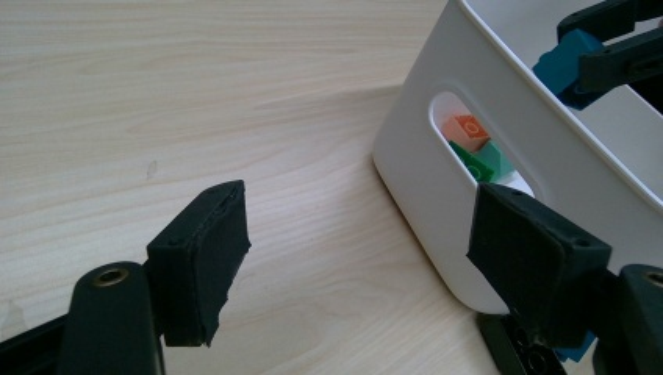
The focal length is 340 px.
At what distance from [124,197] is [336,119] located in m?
0.182

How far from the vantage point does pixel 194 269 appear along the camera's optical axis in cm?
6.9

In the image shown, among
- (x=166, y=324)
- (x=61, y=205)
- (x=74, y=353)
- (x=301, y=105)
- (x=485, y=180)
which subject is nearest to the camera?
(x=74, y=353)

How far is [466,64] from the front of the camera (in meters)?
0.178

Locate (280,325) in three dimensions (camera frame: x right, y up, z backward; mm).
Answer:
(-31, -84, -205)

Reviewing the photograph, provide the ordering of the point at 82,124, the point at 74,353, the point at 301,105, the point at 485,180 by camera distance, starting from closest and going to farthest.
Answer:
1. the point at 74,353
2. the point at 82,124
3. the point at 485,180
4. the point at 301,105

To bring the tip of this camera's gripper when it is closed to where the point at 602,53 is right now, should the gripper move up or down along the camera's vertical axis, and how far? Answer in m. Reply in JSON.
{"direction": "up", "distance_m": 0.079}

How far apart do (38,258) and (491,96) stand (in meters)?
0.260

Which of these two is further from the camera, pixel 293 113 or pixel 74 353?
pixel 293 113

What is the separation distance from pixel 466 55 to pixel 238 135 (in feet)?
0.580

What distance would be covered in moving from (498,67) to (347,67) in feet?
0.717

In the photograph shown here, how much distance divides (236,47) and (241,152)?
5.07 inches

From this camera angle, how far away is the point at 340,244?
0.807 feet

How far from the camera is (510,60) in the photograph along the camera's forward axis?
15.4 centimetres

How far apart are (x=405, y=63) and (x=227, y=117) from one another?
225 mm

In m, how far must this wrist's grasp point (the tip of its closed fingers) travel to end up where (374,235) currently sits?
0.149

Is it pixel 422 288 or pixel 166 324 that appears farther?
pixel 422 288

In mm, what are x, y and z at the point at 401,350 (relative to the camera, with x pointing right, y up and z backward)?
(45, -105, -217)

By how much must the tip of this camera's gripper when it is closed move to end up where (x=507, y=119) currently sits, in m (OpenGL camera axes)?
(0.076, 0.041, -0.050)

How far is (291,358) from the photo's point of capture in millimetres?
197

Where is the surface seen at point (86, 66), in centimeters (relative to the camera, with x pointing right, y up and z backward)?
(-19.6, 9.7, -26.9)

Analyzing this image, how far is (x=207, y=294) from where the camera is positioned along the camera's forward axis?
0.075 metres

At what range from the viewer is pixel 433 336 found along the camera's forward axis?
0.748 ft

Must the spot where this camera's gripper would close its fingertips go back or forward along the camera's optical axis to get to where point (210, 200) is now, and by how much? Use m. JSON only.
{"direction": "back", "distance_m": 0.025}

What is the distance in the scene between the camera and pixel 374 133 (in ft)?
1.040

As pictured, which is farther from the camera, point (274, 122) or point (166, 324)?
point (274, 122)

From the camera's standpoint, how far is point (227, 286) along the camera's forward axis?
87 mm
